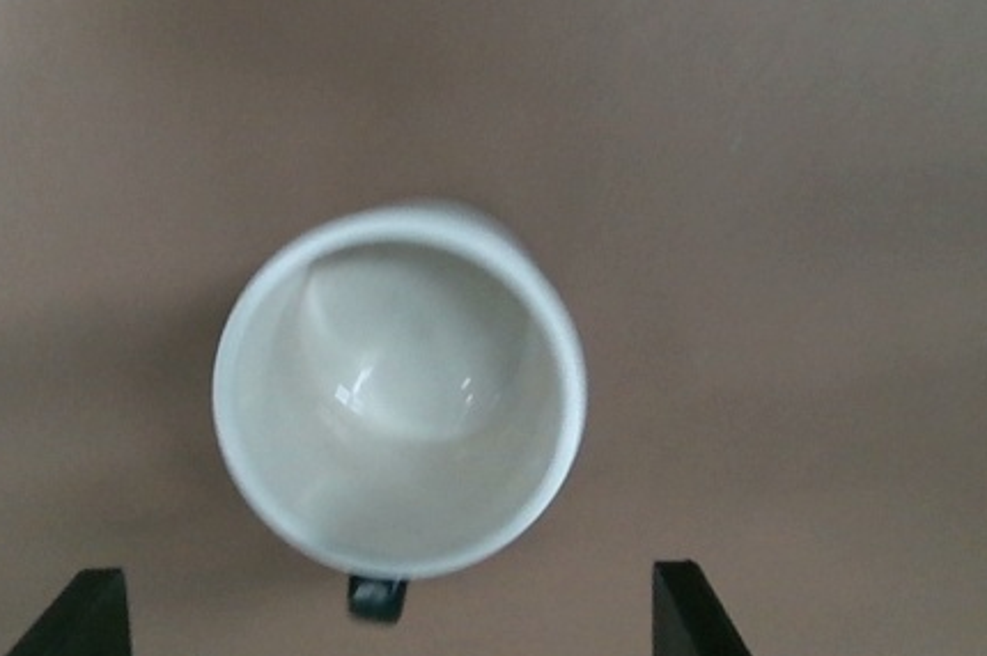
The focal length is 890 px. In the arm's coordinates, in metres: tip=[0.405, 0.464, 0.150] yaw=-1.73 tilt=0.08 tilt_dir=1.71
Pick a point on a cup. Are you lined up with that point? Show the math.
Cup: pixel (398, 370)
Spot straight below the gripper: (447, 373)
Gap right in the picture ≈ -0.016 m
Gap up in the picture ≈ 0.000 m
Picture right, in the arm's axes = (cos(yaw), sin(yaw)) = (cos(-1.73), sin(-1.73)) = (-0.159, -0.987)
Picture up, in the arm's axes = (-sin(yaw), cos(yaw)) = (0.987, -0.159)
Move = gap right × picture right + gap up × picture up = -0.016 × (-0.159, -0.987) + 0.000 × (0.987, -0.159) = (0.003, 0.016) m
Goal = tip + move = (0.405, 0.464) + (0.003, 0.016) = (0.408, 0.480) m
Distance to move = √(0.003² + 0.016²) = 0.016 m
Lined up (within 0.02 m)? 0.016 < 0.02, so yes
